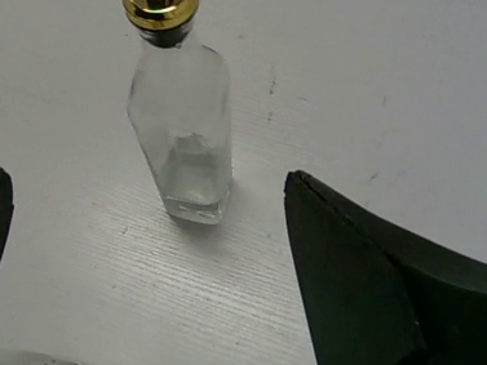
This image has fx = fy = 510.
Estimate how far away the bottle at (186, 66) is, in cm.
29.8
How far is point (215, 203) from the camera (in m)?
0.405
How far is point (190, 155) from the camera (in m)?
0.329
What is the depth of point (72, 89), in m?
0.527
